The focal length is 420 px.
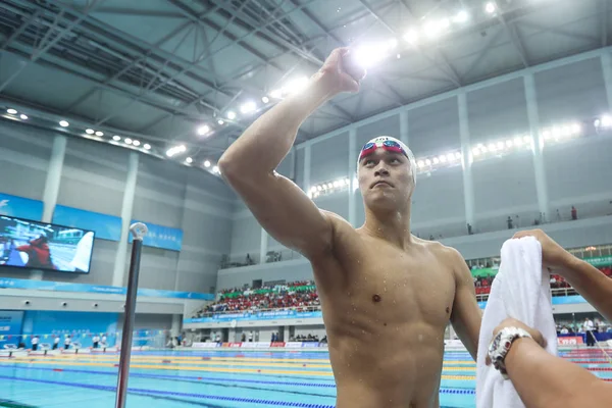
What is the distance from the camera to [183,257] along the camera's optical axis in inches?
1196

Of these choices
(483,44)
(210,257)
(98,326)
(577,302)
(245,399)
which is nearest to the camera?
(245,399)

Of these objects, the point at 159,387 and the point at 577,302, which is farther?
the point at 577,302

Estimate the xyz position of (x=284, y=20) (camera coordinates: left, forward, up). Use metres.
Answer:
(1.00, 18.98, 8.34)

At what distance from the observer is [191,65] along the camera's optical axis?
19.1 metres

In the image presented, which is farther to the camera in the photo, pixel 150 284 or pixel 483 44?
pixel 150 284

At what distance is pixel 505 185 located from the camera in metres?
22.0

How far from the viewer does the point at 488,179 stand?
22.5 m

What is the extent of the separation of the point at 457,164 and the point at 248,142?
24.1 m

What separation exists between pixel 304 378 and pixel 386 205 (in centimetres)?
847

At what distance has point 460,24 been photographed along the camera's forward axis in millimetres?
17016

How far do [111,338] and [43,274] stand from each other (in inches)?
204

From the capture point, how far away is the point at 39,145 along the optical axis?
78.4 feet

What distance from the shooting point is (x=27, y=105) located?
22453 millimetres

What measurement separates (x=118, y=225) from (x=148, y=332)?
24.4 feet

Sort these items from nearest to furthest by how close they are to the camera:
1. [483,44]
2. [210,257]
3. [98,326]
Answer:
[483,44] < [98,326] < [210,257]

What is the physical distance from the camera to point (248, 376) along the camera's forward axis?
9.84m

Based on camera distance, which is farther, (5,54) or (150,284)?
(150,284)

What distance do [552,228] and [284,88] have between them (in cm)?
1410

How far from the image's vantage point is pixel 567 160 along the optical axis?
20500mm

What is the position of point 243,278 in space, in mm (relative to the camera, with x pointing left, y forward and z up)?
(4633, 30797, -5537)

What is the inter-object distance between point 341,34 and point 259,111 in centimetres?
562

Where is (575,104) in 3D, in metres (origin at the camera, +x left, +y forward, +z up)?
(-13.44, 20.77, 4.95)
